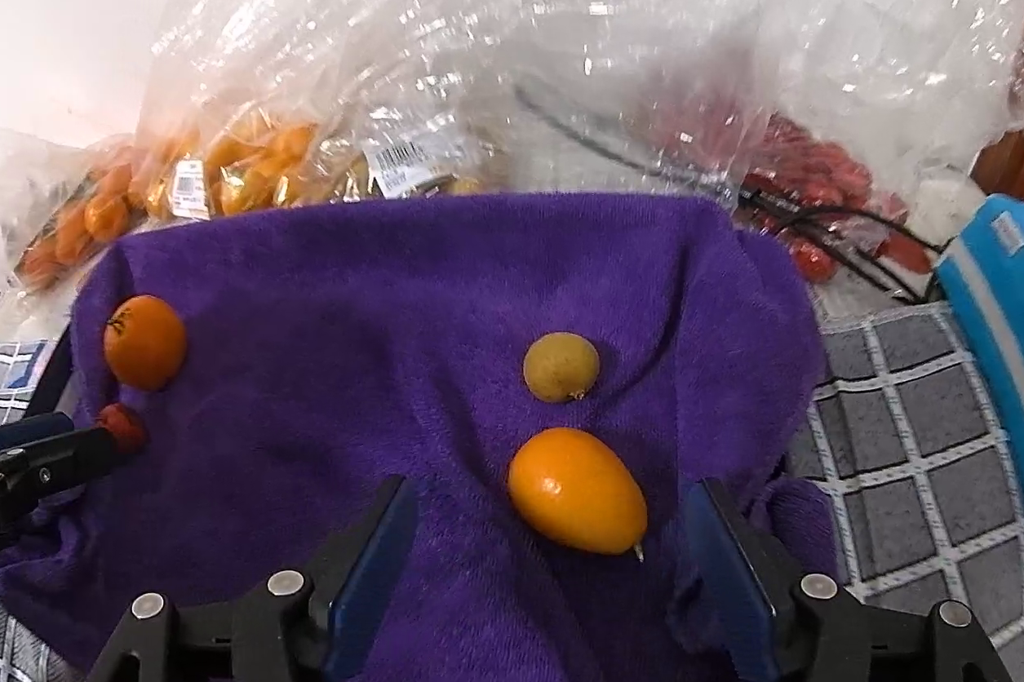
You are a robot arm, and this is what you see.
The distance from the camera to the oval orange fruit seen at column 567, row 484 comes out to 133mm.
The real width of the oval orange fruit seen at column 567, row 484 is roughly 42mm.
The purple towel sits 122mm from the camera.
